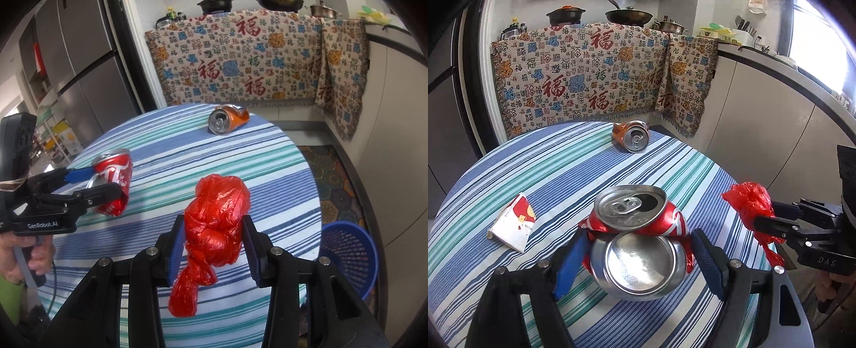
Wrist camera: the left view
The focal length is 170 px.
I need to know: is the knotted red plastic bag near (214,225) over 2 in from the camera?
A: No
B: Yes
B
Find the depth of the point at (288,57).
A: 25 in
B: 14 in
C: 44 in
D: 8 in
A
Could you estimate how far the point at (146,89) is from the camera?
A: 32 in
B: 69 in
A
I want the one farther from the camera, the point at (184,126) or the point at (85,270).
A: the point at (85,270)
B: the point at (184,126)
B
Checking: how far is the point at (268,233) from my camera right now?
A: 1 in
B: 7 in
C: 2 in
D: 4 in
B
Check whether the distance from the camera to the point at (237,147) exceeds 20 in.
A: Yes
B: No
B
